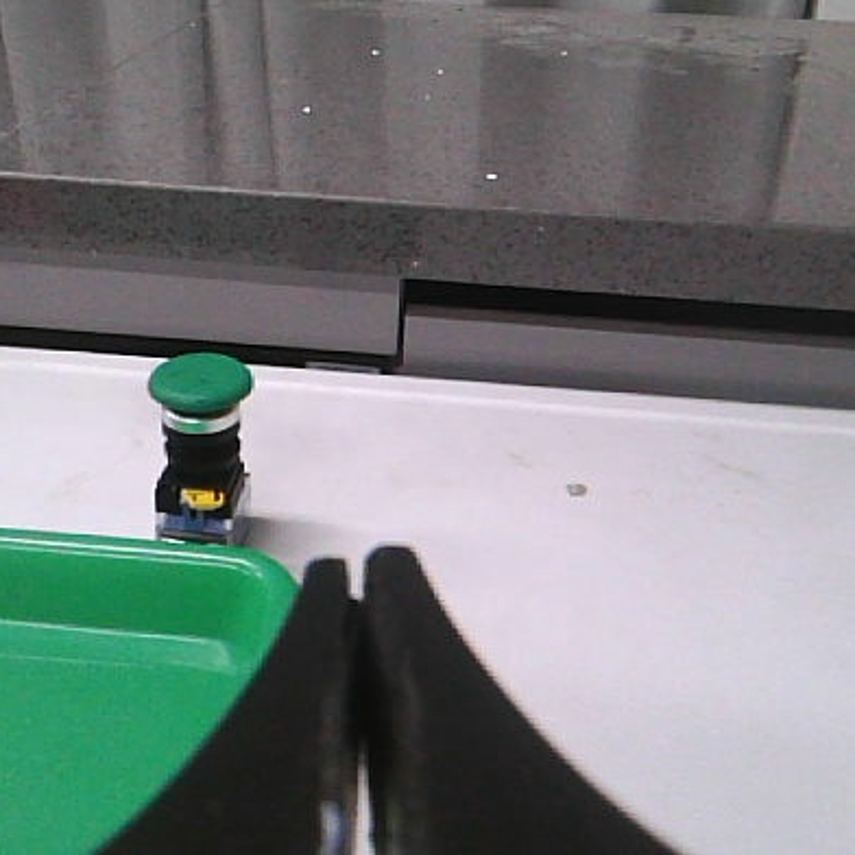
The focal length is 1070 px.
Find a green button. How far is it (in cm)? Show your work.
Pixel: (199, 382)
Edge pixels: (149, 384), (251, 384)
Size in the image = 251 − 149 = 102 px
Physical size ≈ 3.7 cm
Depth = focal length × physical size / size in the image = 1070 × 3.7 / 102 = 38.8 cm
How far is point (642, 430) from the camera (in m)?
0.517
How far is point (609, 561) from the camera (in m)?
0.425
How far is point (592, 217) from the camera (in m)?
0.502
